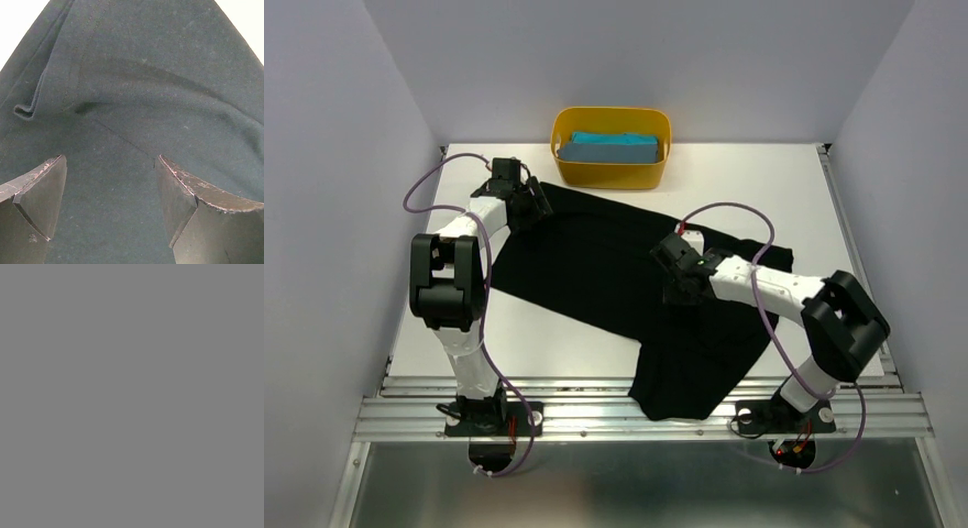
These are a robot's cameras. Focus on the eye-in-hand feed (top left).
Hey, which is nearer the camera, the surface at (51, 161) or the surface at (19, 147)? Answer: The surface at (51, 161).
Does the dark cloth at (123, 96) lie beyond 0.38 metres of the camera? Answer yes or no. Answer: No.
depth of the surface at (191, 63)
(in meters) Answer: 0.209 metres.
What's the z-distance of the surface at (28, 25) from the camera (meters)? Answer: 0.151 metres.
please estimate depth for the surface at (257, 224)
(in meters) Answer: 0.052 metres.
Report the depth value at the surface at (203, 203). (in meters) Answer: 0.084 metres.
